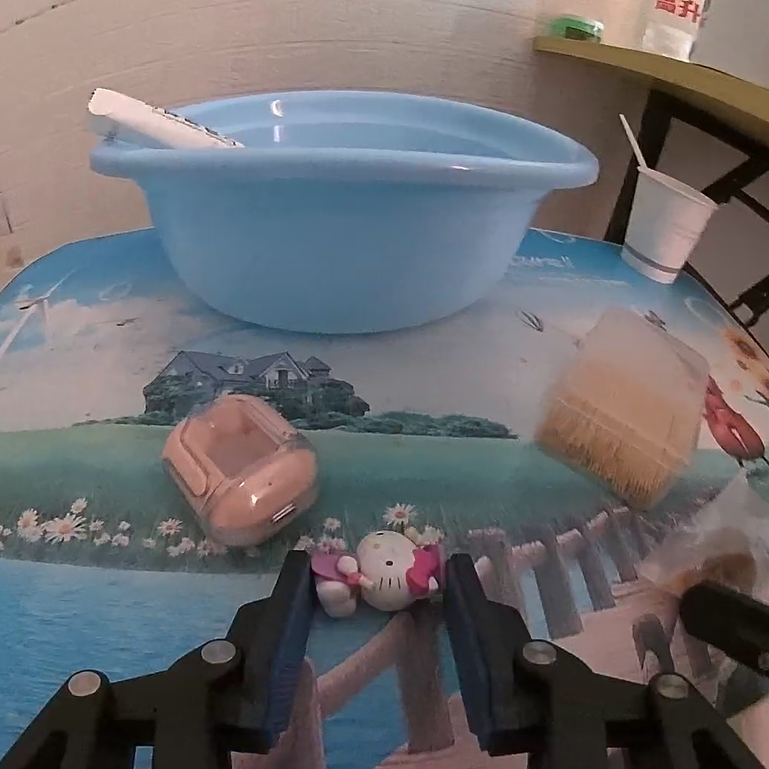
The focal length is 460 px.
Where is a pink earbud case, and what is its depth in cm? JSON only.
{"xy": [240, 481], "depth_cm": 11.9}
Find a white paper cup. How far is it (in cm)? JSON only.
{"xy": [663, 222], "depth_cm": 27.2}
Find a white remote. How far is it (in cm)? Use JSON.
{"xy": [159, 125], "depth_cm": 15.0}
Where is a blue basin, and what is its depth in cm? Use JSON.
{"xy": [337, 236], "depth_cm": 14.4}
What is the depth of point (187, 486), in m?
0.12
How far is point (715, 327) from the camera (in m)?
0.28
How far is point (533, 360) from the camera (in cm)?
21.1
